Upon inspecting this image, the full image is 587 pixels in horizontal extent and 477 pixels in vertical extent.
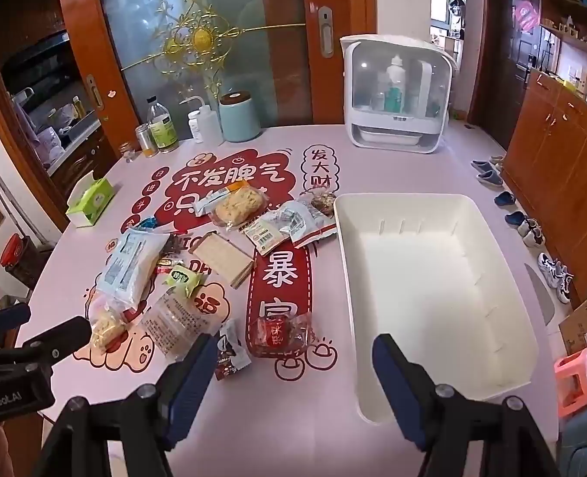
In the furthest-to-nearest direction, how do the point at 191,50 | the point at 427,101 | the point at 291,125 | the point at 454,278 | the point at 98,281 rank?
the point at 291,125, the point at 191,50, the point at 427,101, the point at 98,281, the point at 454,278

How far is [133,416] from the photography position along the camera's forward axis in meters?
0.06

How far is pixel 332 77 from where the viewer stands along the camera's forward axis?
2.172 ft

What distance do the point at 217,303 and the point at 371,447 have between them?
29.9cm

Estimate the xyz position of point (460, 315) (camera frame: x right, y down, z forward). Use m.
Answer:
(0.251, 0.108, 0.327)

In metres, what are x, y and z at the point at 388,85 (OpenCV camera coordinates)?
(0.222, -0.372, 0.529)

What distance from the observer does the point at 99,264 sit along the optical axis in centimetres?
46.6

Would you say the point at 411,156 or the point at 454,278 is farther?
the point at 411,156

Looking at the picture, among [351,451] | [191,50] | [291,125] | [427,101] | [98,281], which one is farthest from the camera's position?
[291,125]

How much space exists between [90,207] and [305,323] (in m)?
0.62

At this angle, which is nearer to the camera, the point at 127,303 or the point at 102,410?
the point at 102,410

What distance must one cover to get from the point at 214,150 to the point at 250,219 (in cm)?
34.6

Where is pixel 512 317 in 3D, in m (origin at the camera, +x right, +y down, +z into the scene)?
(0.295, 0.096, 0.254)

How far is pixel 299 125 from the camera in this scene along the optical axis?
81.6 cm

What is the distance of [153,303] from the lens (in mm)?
393

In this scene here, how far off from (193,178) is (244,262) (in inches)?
13.18

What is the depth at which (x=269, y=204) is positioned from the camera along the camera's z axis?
52.3cm

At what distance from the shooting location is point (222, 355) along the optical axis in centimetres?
31.3

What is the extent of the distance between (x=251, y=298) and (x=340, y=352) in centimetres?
15.3

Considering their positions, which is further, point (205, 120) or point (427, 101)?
point (205, 120)

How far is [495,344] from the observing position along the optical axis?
0.28 m

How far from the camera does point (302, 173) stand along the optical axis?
1.922ft

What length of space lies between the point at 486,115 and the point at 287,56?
299.2 cm
